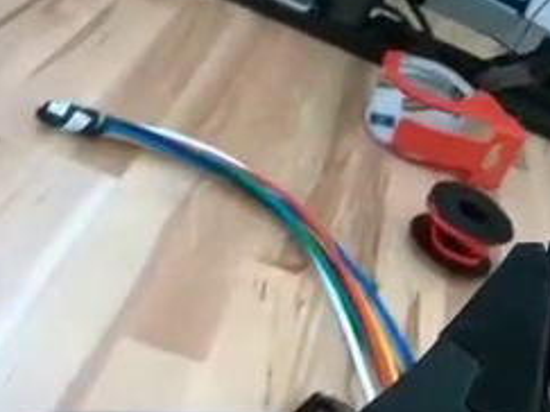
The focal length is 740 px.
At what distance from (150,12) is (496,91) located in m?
0.329

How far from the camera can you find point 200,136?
53.9 cm

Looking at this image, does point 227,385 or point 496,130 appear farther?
point 496,130

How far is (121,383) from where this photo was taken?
1.259 ft

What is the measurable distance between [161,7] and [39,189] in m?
0.251

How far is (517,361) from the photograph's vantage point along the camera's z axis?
0.066 meters

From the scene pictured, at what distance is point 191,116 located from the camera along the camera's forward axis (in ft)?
1.814

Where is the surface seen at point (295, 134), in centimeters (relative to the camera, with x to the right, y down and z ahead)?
(1.7, -5.5, 57.5)

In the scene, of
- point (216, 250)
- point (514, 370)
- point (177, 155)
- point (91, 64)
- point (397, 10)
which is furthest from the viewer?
point (397, 10)

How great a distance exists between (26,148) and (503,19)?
291.1 centimetres

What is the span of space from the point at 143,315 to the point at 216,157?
0.137 m

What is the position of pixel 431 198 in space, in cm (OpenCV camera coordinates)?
(10.8, -0.5, 50.3)

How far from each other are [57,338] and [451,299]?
9.43 inches

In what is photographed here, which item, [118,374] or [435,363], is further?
[118,374]

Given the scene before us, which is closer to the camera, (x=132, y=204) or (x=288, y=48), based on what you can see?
(x=132, y=204)

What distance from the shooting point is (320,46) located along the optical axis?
69.2 centimetres

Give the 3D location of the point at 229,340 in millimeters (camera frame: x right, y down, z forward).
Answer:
(-21, 72, 419)

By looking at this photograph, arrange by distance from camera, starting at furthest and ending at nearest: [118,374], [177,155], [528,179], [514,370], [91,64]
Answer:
[528,179]
[91,64]
[177,155]
[118,374]
[514,370]

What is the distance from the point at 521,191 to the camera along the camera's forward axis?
618mm

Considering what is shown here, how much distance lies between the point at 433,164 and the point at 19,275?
0.326 m

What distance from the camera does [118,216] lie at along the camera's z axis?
46.3 cm

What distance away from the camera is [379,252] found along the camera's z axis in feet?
1.659

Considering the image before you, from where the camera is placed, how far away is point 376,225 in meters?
0.525
